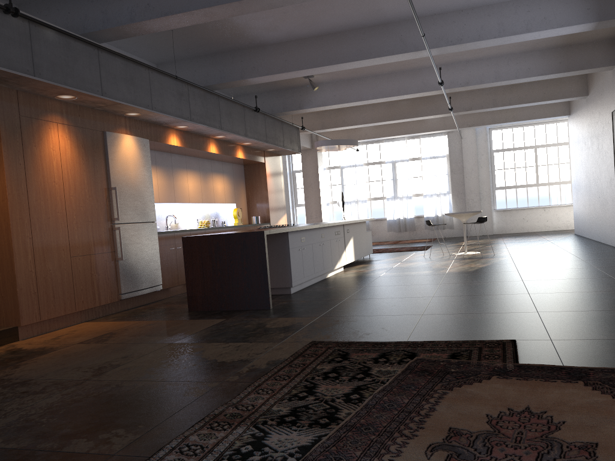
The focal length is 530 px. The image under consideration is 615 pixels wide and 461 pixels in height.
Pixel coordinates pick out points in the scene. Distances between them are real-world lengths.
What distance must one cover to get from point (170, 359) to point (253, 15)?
5.19 m

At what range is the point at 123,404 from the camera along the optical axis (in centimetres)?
331

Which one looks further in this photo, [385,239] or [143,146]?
[385,239]

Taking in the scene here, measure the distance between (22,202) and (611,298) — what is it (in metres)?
6.35

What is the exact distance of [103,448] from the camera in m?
2.66

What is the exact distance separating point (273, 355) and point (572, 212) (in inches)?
654

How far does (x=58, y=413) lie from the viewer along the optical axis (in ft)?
10.6

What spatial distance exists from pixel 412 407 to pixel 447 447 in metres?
0.51

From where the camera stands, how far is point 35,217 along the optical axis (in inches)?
234

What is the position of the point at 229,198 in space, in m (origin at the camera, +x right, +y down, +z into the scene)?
(-2.21, -0.96, 11.64)

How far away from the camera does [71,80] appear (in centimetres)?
593

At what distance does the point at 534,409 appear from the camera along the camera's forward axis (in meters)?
2.65

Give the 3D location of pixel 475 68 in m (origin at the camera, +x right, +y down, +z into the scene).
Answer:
(2.90, -3.47, 10.61)

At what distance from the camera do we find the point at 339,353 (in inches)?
161

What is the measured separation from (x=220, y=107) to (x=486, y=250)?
6906 millimetres

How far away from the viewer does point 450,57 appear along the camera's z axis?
1033cm

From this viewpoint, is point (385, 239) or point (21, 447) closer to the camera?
point (21, 447)

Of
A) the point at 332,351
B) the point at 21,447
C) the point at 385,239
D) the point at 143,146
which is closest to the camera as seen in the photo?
the point at 21,447

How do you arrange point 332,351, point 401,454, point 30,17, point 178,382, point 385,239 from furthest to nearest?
point 385,239 → point 30,17 → point 332,351 → point 178,382 → point 401,454

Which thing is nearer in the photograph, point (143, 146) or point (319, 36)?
point (143, 146)

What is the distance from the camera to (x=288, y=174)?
2074cm

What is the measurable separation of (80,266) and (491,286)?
17.1 feet

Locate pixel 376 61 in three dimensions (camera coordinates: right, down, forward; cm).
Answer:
(73, -287, 843)
